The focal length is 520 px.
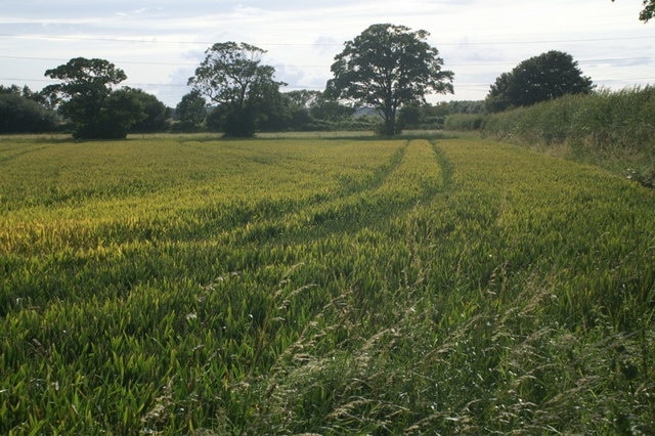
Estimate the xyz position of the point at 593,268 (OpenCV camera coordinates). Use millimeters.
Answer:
(2680, 511, 5211)

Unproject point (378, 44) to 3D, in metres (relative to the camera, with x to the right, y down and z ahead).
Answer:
(5.88, -20.15, 59.97)

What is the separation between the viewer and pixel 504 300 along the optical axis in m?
4.43

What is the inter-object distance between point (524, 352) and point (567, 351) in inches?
26.5

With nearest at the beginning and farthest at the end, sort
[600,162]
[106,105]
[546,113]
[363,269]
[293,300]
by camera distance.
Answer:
[293,300] → [363,269] → [600,162] → [546,113] → [106,105]

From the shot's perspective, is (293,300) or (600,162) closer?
(293,300)

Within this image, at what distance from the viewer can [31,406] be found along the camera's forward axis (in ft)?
8.32

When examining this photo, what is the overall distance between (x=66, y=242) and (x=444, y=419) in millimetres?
5968

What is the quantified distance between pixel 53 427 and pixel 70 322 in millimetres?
1455

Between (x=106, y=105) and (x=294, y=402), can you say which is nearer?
(x=294, y=402)

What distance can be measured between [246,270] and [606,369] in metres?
3.23

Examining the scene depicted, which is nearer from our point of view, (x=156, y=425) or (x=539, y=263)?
(x=156, y=425)

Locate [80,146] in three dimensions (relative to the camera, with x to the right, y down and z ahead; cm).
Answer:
(-1897, -546, 3962)

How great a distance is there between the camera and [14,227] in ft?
25.0

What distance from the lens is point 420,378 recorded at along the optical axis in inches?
119

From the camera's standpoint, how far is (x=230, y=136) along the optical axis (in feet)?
199

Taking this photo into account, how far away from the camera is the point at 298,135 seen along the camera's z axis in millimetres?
62281

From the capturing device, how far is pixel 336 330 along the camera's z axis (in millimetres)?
3631

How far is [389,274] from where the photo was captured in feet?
16.5

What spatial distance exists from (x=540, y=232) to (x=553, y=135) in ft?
79.1

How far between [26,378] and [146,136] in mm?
64091

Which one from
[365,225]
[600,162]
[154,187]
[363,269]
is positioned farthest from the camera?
[600,162]

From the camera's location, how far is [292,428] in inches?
101
